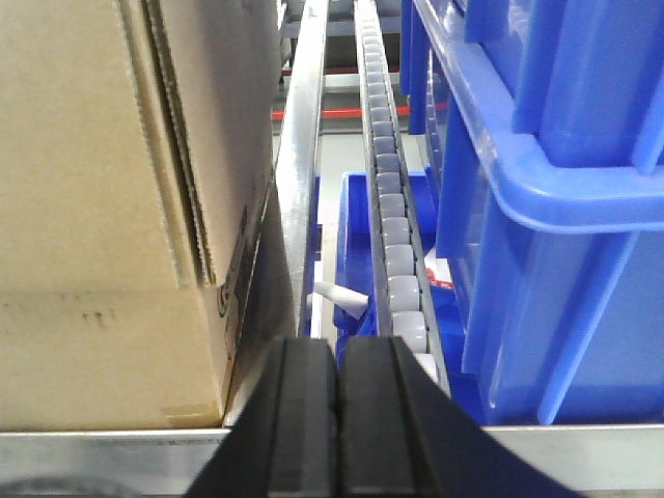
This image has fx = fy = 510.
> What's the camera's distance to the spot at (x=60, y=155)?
16 cm.
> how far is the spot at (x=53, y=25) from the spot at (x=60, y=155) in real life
4 cm.
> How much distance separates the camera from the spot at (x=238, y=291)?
29 cm.
